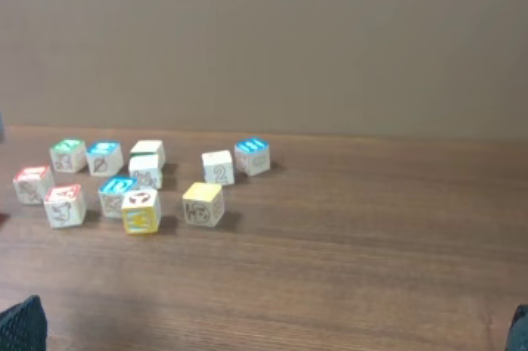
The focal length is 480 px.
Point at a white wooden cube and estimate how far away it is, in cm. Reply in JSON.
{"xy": [64, 198], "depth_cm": 46.0}
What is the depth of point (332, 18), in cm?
57.3
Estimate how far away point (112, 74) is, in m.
0.665
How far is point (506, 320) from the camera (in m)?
0.331
